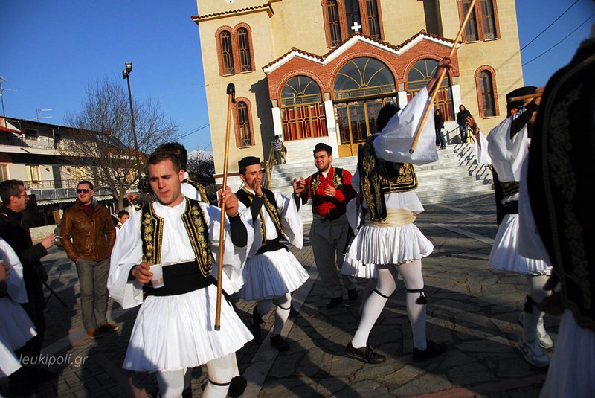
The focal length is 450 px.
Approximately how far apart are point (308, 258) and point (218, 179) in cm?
1672

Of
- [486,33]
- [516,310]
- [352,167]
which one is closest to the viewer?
[516,310]

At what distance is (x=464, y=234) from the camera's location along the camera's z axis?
9766mm

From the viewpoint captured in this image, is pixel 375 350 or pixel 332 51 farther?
pixel 332 51

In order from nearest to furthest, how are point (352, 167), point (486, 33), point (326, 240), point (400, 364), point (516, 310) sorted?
point (400, 364), point (516, 310), point (326, 240), point (352, 167), point (486, 33)

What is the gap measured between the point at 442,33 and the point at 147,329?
2596 centimetres

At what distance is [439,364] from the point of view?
3.84 meters

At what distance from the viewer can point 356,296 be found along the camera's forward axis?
6.20 m

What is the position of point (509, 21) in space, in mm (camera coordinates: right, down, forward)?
(11941, -9997, 25109)

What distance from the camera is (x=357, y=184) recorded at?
4449mm

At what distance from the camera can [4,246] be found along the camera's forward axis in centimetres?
416

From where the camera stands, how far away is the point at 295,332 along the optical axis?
16.9ft

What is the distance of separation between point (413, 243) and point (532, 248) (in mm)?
1864

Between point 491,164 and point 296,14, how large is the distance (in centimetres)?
2527

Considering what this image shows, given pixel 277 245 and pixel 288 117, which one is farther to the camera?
pixel 288 117

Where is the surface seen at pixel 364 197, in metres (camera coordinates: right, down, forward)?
(0.61, -0.01, 4.09)

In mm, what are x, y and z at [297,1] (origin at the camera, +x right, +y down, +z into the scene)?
(-22, -11957, 26984)

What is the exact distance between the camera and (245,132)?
1052 inches

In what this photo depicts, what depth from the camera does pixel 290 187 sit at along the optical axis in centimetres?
2044

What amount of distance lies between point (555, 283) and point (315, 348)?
314 centimetres

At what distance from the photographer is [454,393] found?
3.34m

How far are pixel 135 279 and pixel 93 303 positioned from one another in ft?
12.9
